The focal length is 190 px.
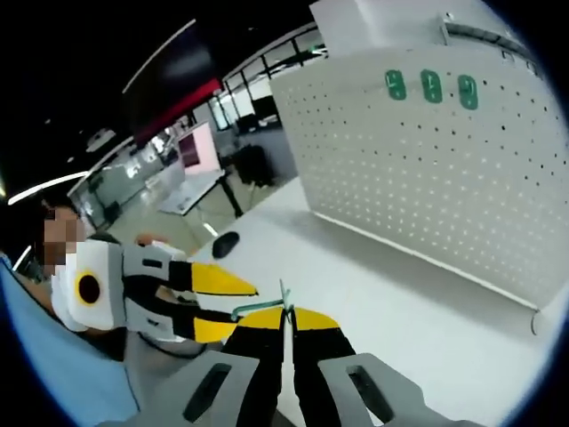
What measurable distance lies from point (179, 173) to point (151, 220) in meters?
1.178

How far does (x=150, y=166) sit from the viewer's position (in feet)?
11.758

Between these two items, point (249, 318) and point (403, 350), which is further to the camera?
point (403, 350)

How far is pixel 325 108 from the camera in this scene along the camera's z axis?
0.284 meters

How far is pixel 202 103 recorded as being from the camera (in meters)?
0.523

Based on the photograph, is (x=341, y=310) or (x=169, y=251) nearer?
(x=169, y=251)

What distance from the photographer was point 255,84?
362.1 centimetres

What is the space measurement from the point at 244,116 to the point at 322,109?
108.89 inches

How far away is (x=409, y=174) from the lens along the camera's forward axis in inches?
9.69

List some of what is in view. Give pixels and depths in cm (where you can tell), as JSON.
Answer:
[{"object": "hook assembly", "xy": [266, 305]}, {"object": "mounting plate", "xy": [427, 151], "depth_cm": 19.9}, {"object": "white table", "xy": [356, 275], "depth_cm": 34.3}]

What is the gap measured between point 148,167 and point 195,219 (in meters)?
2.526

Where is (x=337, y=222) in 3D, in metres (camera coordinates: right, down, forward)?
(0.127, 0.006, 0.471)

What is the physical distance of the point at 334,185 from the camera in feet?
1.304

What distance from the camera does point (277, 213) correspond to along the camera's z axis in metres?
0.592

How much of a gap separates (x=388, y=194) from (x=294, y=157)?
239 millimetres

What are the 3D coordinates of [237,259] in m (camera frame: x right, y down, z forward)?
(-0.133, 0.103, 0.481)

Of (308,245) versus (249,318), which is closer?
(249,318)

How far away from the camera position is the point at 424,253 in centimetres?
30.0
